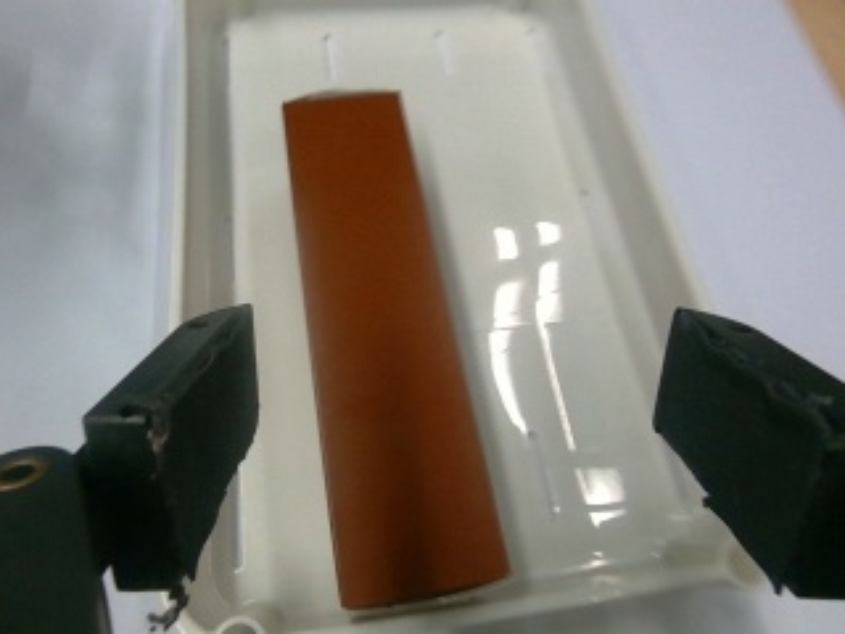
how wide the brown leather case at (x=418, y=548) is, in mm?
About 46 millimetres

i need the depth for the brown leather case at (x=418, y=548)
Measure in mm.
About 161 millimetres

